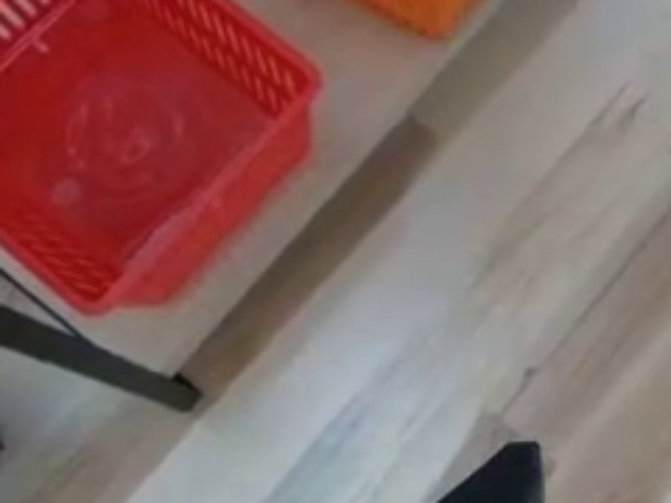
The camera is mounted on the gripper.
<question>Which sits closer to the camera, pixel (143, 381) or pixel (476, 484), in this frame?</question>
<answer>Pixel (476, 484), it seems.</answer>
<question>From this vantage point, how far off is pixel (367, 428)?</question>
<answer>39.4 cm or so.</answer>
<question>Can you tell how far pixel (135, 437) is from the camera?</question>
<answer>Depth: 41.2 cm.</answer>
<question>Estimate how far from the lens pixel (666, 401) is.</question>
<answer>Approximately 37.1 cm.</answer>
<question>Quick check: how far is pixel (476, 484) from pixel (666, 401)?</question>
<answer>31.2 cm</answer>
